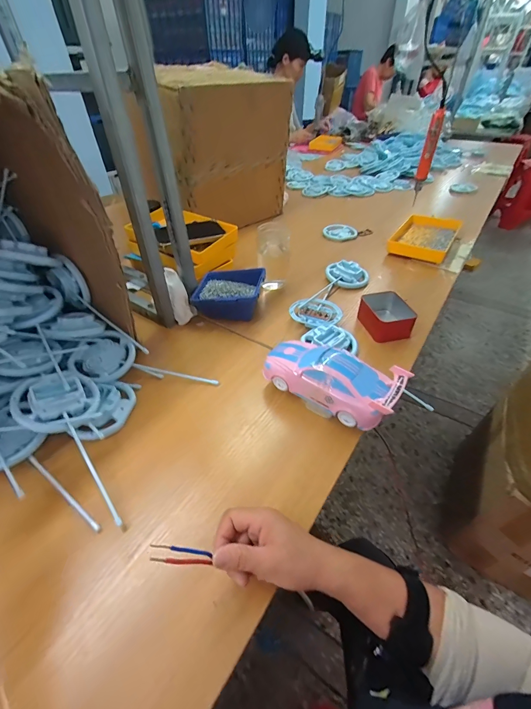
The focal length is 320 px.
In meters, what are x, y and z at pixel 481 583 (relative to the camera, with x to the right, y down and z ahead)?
(0.642, 0.680, 0.938)

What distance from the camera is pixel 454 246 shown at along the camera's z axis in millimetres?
782

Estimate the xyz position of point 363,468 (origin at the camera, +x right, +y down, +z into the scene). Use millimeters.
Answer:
(372, 431, 1196)

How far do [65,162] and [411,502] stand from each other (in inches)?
50.86

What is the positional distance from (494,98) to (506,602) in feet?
7.23

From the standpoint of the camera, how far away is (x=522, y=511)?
0.74 metres

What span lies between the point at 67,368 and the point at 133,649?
15.56 inches

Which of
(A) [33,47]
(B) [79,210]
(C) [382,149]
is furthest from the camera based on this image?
(C) [382,149]

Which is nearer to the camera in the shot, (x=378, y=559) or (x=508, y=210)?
(x=378, y=559)

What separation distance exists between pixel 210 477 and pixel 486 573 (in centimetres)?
101.3

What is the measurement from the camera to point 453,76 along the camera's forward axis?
1304 millimetres

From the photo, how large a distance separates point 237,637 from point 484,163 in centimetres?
147.6

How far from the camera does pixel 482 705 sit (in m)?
0.20

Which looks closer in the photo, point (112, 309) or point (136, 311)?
point (112, 309)

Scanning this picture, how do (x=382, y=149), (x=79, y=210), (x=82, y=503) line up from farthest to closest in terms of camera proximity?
(x=382, y=149) > (x=79, y=210) > (x=82, y=503)

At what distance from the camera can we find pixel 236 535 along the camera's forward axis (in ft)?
1.06

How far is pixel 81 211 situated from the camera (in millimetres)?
445

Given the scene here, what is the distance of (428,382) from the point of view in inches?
60.45

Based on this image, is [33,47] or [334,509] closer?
[33,47]

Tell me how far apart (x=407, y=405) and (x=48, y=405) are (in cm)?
130.1

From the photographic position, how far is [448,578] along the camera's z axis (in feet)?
3.14

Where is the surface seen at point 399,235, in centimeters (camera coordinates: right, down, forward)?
(35.7, -31.6, 84.0)

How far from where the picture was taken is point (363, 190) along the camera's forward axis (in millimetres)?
1116
